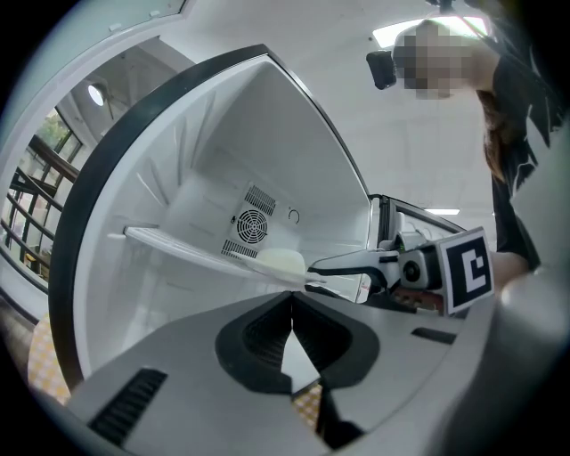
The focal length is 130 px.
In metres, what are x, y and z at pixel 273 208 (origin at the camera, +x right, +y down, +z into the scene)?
(-0.035, -0.051, 0.361)

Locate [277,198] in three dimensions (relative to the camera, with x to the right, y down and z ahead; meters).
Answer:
(-0.026, -0.082, 0.368)

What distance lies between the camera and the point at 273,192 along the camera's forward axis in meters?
0.36

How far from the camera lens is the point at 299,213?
16.83 inches

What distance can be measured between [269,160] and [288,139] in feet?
0.24

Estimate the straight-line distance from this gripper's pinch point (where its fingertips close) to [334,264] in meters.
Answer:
0.06

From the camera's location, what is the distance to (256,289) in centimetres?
32.3

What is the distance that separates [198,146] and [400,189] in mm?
4107

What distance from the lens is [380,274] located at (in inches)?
5.13

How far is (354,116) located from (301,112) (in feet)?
9.08

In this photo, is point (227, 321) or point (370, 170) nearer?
point (227, 321)

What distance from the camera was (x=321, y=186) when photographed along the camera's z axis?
30.6 cm

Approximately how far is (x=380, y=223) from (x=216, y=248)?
371mm

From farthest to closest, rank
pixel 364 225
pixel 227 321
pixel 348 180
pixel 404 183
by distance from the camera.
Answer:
pixel 404 183
pixel 364 225
pixel 348 180
pixel 227 321

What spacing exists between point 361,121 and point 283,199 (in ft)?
9.05

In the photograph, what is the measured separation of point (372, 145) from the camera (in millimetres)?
2211

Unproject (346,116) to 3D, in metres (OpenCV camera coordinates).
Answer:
(1.072, -2.024, 1.909)

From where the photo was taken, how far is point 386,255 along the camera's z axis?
0.434 ft

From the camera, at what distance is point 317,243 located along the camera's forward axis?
14.75 inches

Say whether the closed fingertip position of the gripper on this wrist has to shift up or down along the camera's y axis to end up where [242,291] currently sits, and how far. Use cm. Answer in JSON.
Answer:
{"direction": "down", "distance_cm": 10.1}

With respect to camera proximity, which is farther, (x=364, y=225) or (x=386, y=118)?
(x=386, y=118)

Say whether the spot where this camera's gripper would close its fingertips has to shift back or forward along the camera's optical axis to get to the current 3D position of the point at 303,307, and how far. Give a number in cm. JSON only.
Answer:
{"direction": "back", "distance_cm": 2.1}

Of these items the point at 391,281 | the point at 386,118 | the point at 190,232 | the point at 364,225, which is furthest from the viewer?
the point at 386,118

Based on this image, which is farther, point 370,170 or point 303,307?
point 370,170

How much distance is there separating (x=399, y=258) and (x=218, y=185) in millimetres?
316

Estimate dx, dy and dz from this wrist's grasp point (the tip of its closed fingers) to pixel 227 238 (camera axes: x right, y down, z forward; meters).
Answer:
(-0.135, -0.031, 0.164)

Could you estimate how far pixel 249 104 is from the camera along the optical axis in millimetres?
156
